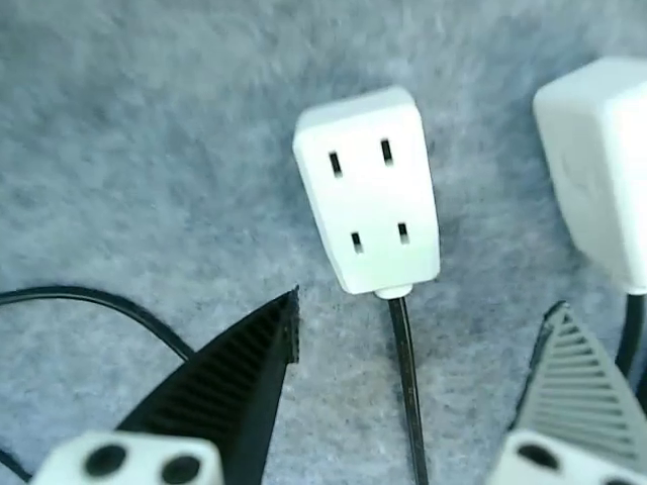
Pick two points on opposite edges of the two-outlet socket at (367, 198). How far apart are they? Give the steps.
True span ≈ 2.6 cm
Opposite edges: (313, 212), (430, 182)
Apparent span = √((430 - 313)² + (212 - 182)²) = 121 px
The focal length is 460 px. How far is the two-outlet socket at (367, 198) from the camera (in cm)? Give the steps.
Distance = focal length · true span / apparent span = 460 · 2.6 / 121 = 9.9 cm
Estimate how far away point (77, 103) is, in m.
0.117
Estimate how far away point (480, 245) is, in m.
0.128
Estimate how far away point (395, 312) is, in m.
0.139
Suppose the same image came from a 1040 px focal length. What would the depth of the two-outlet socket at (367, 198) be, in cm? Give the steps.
Distance = focal length · true span / apparent span = 1040 · 2.6 / 121 = 22.3 cm
